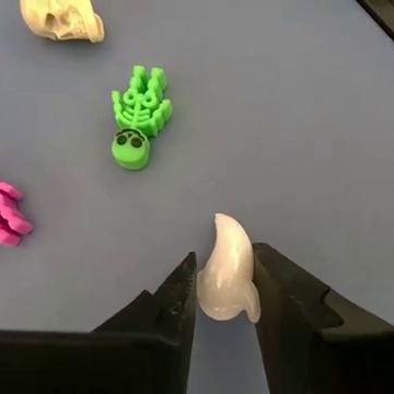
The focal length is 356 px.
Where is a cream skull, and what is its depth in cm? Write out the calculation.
Position in the image: (63, 17)
Edges: (24, 21), (102, 21)
Size in pixels = 102 − 24 = 78 px
Actual size ≈ 2.8 cm
Distance from the camera = focal length × actual size ÷ size in pixels = 356 × 2.8 ÷ 78 = 12.8 cm
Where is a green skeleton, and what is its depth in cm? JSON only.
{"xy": [136, 114], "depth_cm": 11.3}
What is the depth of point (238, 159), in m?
0.12
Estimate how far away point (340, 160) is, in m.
0.12
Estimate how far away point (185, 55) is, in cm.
12.9
